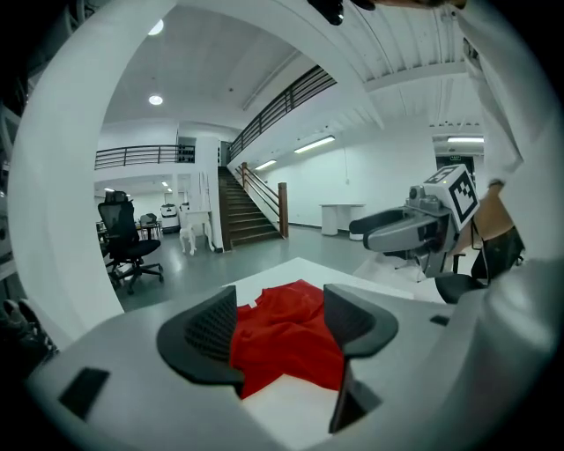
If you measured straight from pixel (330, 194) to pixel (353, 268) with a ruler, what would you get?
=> 236.1 cm
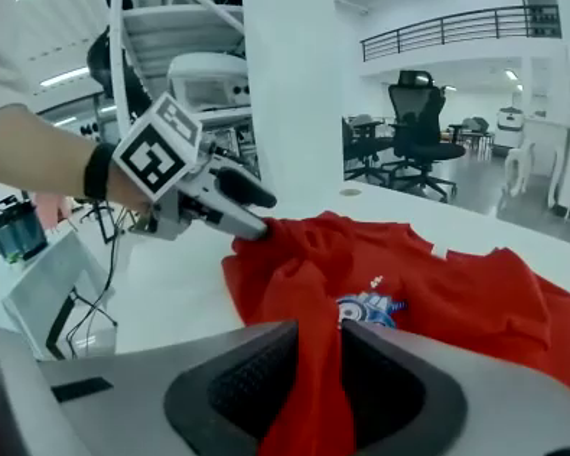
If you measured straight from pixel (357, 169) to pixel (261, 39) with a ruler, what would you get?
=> 193.1 cm
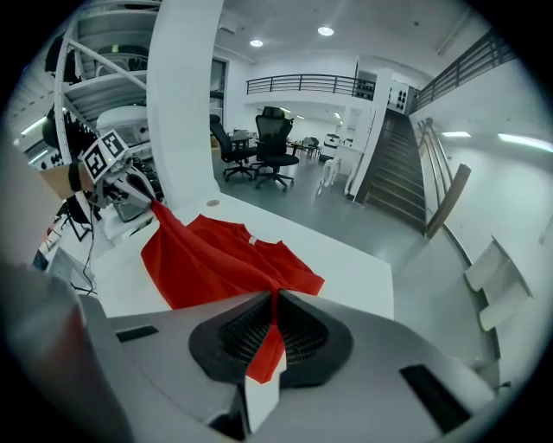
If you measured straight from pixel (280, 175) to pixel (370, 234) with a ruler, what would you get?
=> 149.5 cm
